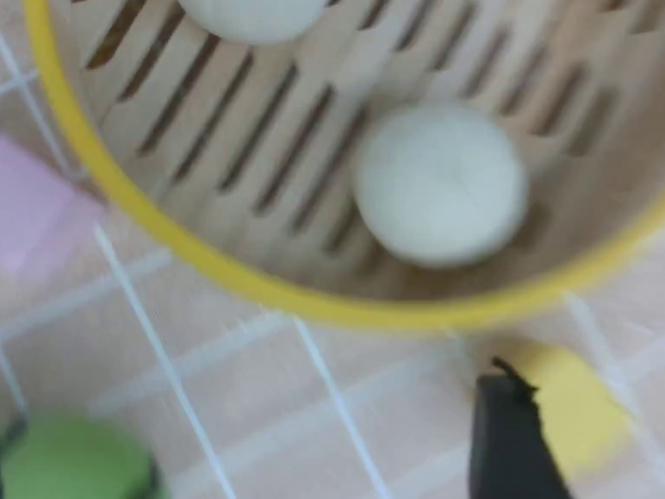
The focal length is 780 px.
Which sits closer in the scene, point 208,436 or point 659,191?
point 659,191

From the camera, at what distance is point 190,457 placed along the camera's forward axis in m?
0.280

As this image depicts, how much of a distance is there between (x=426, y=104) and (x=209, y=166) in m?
0.072

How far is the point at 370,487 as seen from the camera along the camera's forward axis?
285mm

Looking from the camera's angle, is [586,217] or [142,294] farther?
[142,294]

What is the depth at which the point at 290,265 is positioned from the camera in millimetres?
250

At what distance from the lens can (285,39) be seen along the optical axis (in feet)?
0.772

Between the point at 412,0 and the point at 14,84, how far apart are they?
14.3 cm

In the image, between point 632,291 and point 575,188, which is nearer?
point 575,188

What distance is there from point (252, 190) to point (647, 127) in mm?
127

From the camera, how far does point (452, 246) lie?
0.738 feet

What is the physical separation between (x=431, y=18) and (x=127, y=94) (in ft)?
0.338

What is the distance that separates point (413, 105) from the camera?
0.259 m

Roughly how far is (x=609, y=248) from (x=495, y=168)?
3.9cm

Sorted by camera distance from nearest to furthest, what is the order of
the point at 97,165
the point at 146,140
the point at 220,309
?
the point at 97,165 → the point at 146,140 → the point at 220,309

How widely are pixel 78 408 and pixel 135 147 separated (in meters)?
0.097

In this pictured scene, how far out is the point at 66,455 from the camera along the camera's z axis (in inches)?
8.45

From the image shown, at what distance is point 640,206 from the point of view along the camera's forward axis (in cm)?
22.5

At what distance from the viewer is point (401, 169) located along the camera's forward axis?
225mm

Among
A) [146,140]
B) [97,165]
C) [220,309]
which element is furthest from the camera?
[220,309]

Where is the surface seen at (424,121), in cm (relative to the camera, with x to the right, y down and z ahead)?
(2.7, -3.8, 23.0)

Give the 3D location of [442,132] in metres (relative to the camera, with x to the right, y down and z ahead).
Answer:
(0.032, -0.034, 0.227)

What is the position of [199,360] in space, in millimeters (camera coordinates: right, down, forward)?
(-48, 40, 282)
